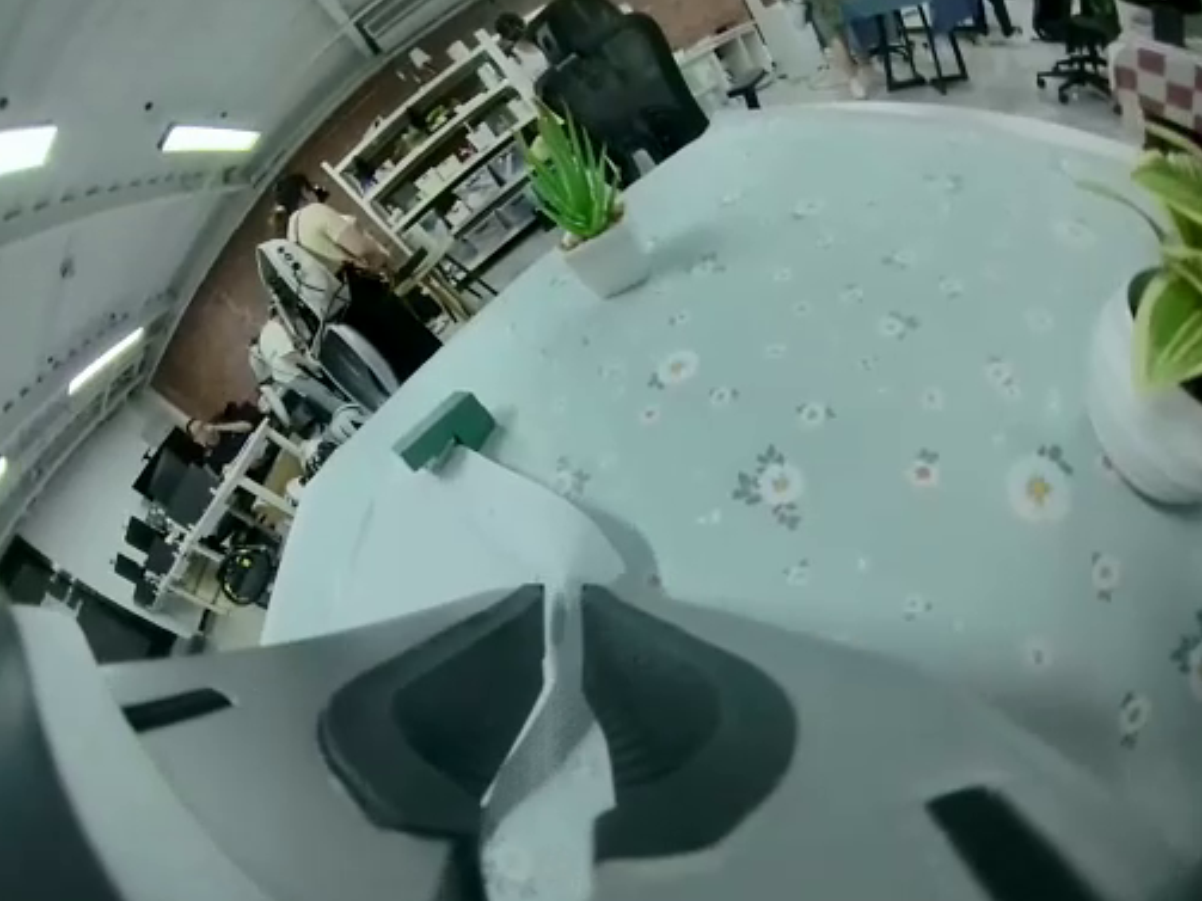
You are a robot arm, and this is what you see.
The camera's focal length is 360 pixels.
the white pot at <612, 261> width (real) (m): 0.05
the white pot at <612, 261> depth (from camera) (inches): 9
